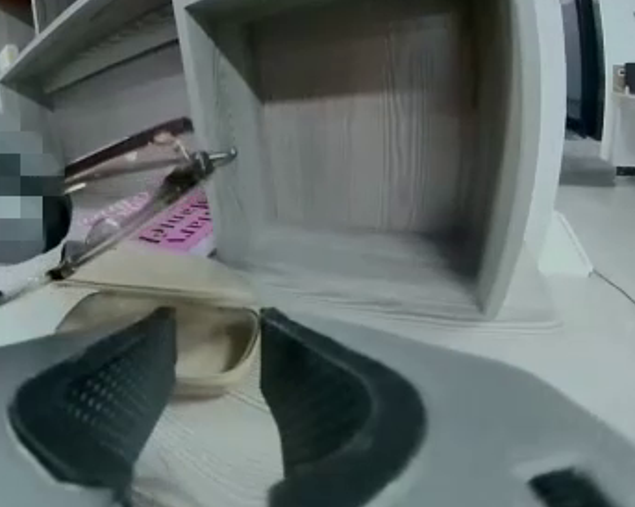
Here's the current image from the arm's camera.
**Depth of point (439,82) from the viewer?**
about 0.264 m

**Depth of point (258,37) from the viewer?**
about 0.269 m

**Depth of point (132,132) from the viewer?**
about 0.405 m

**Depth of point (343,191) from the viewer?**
about 0.363 m

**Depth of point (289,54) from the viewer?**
about 0.278 m

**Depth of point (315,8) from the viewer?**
about 0.241 m

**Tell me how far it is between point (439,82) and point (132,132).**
about 0.500 m

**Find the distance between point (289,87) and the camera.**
about 0.301 m

